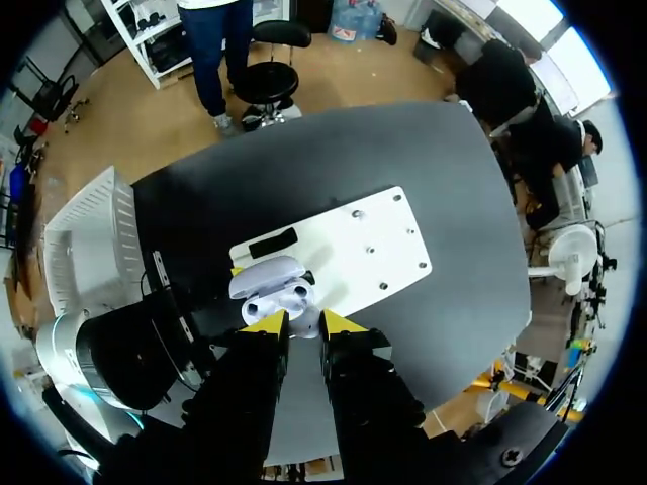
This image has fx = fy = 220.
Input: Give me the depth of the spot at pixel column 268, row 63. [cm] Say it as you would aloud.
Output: Eighty-three centimetres
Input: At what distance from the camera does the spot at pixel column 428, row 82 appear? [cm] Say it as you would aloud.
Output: One hundred thirty-five centimetres
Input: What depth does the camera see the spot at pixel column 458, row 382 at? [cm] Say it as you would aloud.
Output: Thirty-one centimetres
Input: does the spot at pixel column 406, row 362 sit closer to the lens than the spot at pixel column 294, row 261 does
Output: No
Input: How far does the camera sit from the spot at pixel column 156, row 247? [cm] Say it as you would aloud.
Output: Thirty centimetres
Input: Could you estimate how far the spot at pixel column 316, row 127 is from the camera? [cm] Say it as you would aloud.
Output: Thirty-five centimetres
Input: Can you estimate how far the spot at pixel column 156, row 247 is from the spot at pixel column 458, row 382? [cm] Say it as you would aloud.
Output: Sixty-eight centimetres
